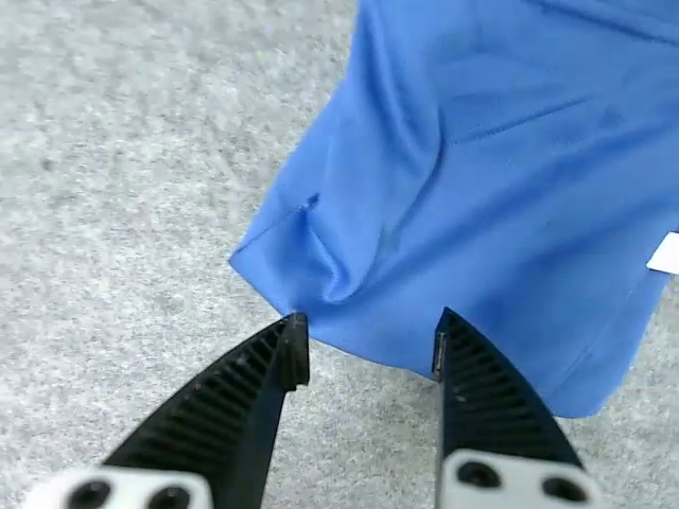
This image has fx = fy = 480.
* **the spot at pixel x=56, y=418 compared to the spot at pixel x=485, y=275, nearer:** the spot at pixel x=485, y=275
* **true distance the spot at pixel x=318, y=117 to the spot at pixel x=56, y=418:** 19.2 cm
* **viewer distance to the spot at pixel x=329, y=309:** 16.8 cm
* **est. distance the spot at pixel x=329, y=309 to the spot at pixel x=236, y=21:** 10.6 cm
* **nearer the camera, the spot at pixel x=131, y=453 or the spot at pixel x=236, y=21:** the spot at pixel x=131, y=453
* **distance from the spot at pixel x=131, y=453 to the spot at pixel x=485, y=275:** 12.9 cm
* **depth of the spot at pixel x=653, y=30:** 16.8 cm
